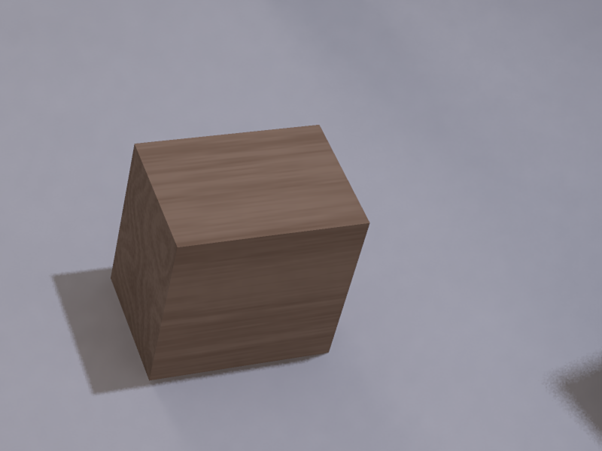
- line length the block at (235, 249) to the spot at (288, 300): 37 millimeters
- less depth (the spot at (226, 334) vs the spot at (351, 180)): The spot at (226, 334)
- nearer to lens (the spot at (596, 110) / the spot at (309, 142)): The spot at (309, 142)
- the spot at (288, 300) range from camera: 581 millimeters
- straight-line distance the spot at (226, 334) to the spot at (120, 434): 48 millimeters
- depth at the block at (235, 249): 552 millimeters
